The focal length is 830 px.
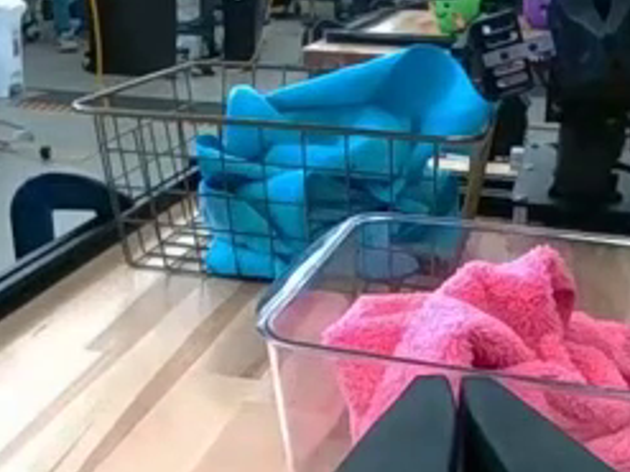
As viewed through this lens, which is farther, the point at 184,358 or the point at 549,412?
the point at 184,358

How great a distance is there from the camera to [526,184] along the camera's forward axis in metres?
0.74

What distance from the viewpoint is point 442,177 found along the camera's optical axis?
2.029 ft

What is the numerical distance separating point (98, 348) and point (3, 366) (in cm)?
5.3

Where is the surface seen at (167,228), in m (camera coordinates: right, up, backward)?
(-0.122, 0.006, -0.705)

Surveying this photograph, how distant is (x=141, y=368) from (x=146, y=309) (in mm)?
81

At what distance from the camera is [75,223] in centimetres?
69.6

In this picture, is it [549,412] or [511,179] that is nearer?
[549,412]

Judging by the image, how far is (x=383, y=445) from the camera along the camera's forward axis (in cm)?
8.1

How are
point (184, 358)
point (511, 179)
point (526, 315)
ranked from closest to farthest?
point (526, 315) → point (184, 358) → point (511, 179)

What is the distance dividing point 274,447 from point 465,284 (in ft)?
0.43

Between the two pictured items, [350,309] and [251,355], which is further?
[251,355]

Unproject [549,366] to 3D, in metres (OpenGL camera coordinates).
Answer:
(0.097, -0.054, -0.332)

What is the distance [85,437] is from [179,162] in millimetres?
439

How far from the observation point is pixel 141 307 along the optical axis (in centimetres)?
56.8

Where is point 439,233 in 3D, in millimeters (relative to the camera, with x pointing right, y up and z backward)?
(65, 1, -424)

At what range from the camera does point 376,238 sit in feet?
1.39

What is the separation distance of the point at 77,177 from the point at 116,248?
6.7 centimetres

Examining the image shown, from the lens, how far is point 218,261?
0.61 metres

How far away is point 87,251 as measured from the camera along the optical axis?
64.7 cm

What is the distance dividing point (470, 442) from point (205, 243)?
0.59 meters

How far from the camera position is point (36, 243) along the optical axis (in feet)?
2.29

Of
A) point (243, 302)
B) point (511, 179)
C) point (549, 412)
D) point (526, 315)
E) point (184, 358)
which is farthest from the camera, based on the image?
point (511, 179)
